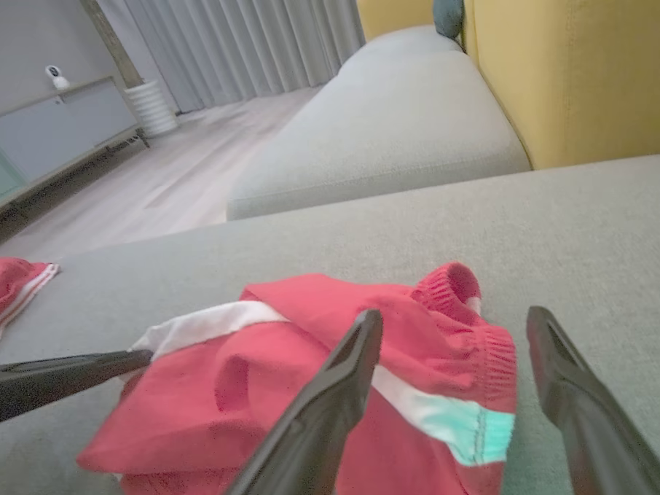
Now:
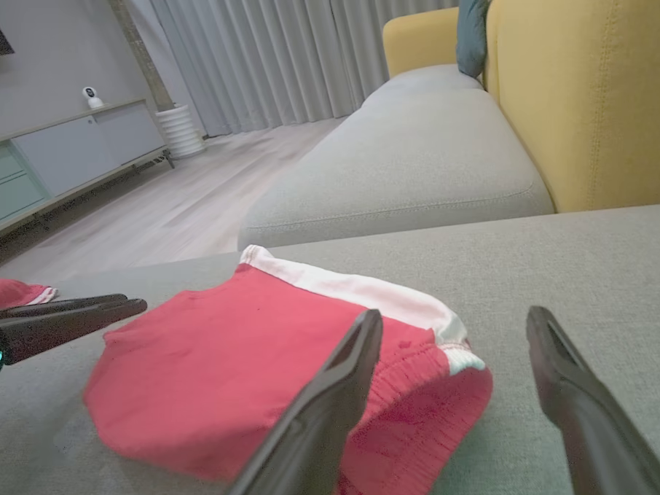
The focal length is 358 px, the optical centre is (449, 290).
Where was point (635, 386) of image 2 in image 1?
[586, 307]
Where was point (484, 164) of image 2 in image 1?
[463, 127]
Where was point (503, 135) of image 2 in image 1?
[481, 97]
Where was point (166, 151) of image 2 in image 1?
[139, 130]
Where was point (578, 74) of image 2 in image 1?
[547, 33]
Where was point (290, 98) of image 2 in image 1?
[263, 68]
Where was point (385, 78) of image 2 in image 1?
[360, 43]
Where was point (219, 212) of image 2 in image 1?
[201, 190]
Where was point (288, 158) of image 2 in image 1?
[266, 131]
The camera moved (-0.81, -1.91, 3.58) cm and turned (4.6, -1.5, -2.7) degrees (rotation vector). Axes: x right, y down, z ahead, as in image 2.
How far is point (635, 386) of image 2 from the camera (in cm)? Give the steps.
In image 1: (586, 307)
Lens distortion: small
Without the rotation = (586, 307) rotated by (-4.6, 1.5, 2.7) degrees = (596, 343)
Disparity in y = 343 - 386 = -43 px
Pixels from centre = 343 - 290 = 53 px
Depth = (focal length * move down - pixels from centre * move ahead) / disparity = (358 * (-1.91) - 53 * 3.58) / (-43) = (-683.78 - 189.74) / (-43) = -873.52 / (-43) = 20.3 cm
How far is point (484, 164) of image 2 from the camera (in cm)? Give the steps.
In image 1: (463, 127)
Lens distortion: small
Without the rotation = (463, 127) rotated by (-4.6, 1.5, 2.7) degrees = (479, 161)
Disparity in x = 479 - 484 = -5 px, too small to triangulate
Estimated depth ≈ 64.2 cm
